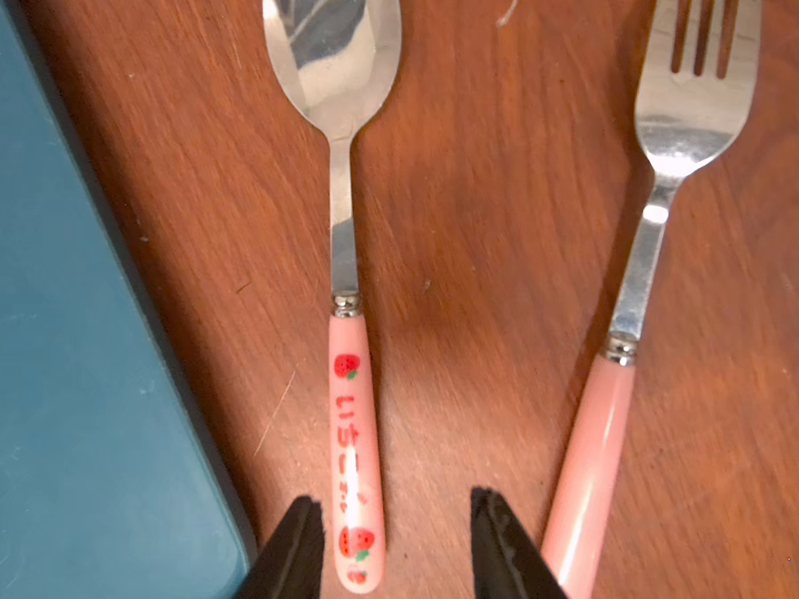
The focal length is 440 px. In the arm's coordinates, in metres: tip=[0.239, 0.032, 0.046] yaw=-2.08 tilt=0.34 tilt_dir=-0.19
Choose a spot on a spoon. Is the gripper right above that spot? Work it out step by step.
Spoon: pixel (328, 1)
Where the gripper would land: (419, 435)
Offset right in the image ≈ -0.021 m
Offset up in the image ≈ 0.107 m
Image right, in the arm's axes = (cos(yaw), sin(yaw)) = (cos(-2.08), sin(-2.08)) = (-0.487, -0.873)
Image up, in the arm's axes = (-sin(yaw), cos(yaw)) = (0.873, -0.487)
Move = offset right × image right + offset up × image up = -0.021 × (-0.487, -0.873) + 0.107 × (0.873, -0.487) = (0.104, -0.034) m
Target = tip + move = (0.239, 0.032) + (0.104, -0.034) = (0.343, -0.002) m
Distance to move = √(0.104² + (-0.034)²) = 0.109 m
Lined up (within 0.02 m)? 0.109 ≥ 0.02, so no
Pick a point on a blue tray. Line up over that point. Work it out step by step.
Blue tray: pixel (21, 528)
Where the gripper would land: (419, 435)
Offset right in the image ≈ -0.135 m
Offset up in the image ≈ -0.040 m
Image right, in the arm's axes = (cos(yaw), sin(yaw)) = (cos(-2.08), sin(-2.08)) = (-0.487, -0.873)
Image up, in the arm's axes = (-sin(yaw), cos(yaw)) = (0.873, -0.487)
Move = offset right × image right + offset up × image up = -0.135 × (-0.487, -0.873) + (-0.040) × (0.873, -0.487) = (0.031, 0.137) m
Target = tip + move = (0.239, 0.032) + (0.031, 0.137) = (0.270, 0.169) m
Distance to move = √(0.031² + 0.137²) = 0.140 m
Already lined up (within 0.02 m)? 0.140 ≥ 0.02, so no
